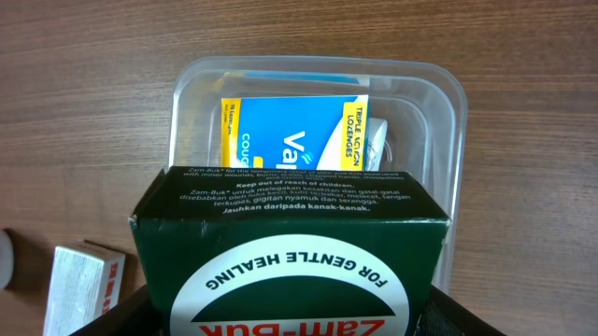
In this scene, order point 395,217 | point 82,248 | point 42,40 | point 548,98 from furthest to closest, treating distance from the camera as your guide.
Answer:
1. point 42,40
2. point 82,248
3. point 548,98
4. point 395,217

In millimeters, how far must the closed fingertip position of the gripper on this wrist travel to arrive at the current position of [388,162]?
154

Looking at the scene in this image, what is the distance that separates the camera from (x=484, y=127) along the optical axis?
0.215 meters

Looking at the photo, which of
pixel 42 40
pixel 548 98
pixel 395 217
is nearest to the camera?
pixel 395 217

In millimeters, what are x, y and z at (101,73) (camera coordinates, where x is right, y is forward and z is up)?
(-176, 271, 84)

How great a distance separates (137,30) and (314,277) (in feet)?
0.931

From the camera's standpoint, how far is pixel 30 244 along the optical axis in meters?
0.288

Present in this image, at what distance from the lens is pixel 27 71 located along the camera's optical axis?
28.5 cm

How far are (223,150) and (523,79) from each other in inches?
8.28

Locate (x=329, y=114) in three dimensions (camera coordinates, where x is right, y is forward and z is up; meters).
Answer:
(0.017, 0.157, 0.027)

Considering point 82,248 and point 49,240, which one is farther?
point 49,240

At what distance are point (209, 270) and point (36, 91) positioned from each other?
13.03 inches

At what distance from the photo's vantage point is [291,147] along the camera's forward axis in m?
0.161

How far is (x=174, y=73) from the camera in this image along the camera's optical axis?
0.258m

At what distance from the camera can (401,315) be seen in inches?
2.80

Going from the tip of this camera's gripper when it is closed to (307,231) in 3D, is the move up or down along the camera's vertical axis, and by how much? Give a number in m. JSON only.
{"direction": "up", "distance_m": 0.022}

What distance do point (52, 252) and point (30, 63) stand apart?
180 millimetres

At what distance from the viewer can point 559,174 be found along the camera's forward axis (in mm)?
207

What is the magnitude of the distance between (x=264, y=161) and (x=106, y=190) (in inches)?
7.49

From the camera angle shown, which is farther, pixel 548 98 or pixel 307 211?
pixel 548 98

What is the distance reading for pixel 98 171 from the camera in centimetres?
27.3

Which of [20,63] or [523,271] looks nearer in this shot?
[523,271]

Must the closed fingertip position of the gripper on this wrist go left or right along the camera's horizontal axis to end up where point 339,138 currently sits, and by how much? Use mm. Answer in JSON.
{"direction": "right", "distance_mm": 22}

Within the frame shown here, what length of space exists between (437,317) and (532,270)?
0.667ft

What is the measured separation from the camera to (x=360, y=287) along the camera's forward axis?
0.067 m

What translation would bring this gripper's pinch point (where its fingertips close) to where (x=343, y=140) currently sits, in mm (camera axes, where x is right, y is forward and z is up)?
(24, 60, 48)

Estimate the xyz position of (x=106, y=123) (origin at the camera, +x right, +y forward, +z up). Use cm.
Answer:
(-17.0, 27.1, 3.9)
